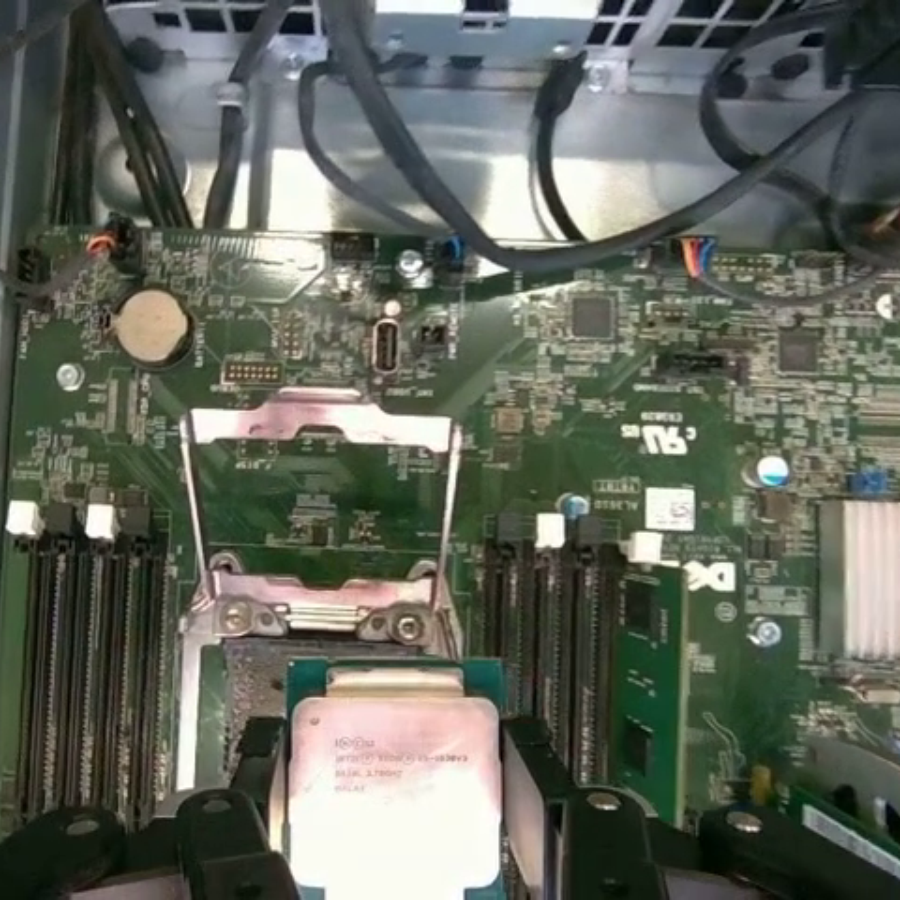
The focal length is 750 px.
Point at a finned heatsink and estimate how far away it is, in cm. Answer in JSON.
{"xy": [885, 572], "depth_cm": 19.3}
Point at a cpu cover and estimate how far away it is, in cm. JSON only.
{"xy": [321, 426], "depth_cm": 20.7}
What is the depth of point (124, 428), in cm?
20.8
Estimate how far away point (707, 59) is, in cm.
22.2
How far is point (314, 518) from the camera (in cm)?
20.5
